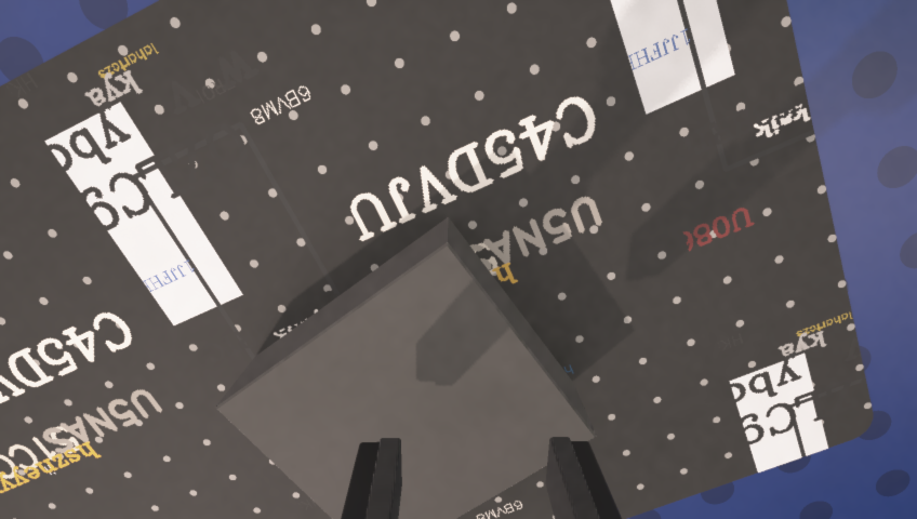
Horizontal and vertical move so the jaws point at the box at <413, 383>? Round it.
2 cm to the left, 1 cm up
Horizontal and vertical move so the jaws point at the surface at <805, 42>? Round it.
12 cm to the right, 12 cm up
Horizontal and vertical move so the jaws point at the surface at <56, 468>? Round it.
19 cm to the left, 6 cm down
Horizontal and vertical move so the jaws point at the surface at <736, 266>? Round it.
11 cm to the right, 4 cm up
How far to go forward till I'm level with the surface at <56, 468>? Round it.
approx. 7 cm
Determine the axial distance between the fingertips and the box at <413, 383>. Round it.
approx. 3 cm
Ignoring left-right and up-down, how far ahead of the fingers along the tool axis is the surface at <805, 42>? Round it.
approx. 6 cm
